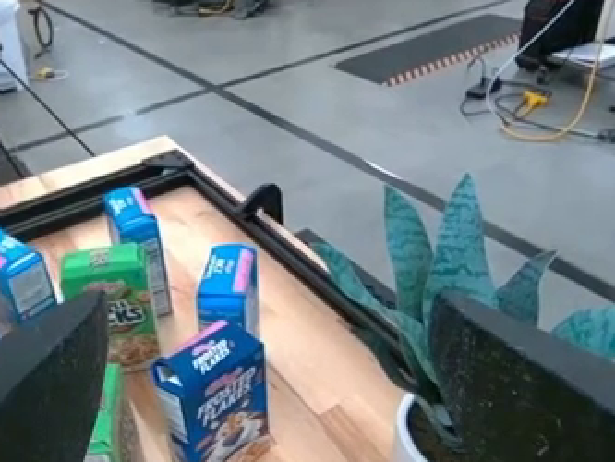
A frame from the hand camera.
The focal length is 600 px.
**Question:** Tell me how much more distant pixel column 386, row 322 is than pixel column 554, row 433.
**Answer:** 51.9 cm

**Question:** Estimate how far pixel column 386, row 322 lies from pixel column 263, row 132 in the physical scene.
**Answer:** 258.2 cm

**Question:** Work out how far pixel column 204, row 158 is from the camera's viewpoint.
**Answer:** 286.2 cm

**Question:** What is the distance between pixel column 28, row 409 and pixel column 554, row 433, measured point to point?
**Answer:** 6.5 cm

